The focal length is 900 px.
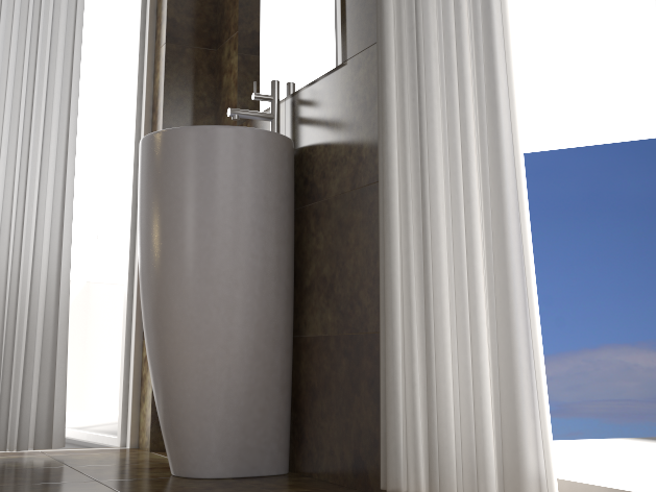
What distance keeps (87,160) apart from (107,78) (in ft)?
1.19

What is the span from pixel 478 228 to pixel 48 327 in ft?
5.35

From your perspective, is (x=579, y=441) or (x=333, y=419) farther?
(x=579, y=441)

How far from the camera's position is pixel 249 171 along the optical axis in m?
2.42

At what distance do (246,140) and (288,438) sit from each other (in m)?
0.81

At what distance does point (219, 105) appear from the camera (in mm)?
3276

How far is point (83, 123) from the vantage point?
3.84m

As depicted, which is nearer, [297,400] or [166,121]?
[297,400]

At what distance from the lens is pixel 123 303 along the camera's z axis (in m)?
3.36

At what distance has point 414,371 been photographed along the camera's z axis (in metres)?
1.97

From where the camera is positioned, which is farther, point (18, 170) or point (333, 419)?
point (18, 170)

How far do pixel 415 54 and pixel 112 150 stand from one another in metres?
1.89

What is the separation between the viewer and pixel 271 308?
245cm

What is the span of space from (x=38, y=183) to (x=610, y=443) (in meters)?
2.54

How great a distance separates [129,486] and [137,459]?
0.61 meters

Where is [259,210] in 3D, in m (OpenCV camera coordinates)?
(-0.18, -0.10, 2.43)

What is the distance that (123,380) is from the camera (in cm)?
327

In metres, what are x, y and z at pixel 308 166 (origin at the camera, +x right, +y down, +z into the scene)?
(-0.06, -0.23, 2.58)

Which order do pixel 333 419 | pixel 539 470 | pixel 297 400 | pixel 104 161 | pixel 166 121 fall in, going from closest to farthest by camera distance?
pixel 539 470 < pixel 333 419 < pixel 297 400 < pixel 166 121 < pixel 104 161

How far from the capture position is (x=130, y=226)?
10.9 feet

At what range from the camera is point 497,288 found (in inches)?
67.6

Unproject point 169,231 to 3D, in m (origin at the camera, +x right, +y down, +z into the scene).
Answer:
(-0.42, -0.04, 2.40)

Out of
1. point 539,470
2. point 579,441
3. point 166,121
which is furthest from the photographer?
point 579,441
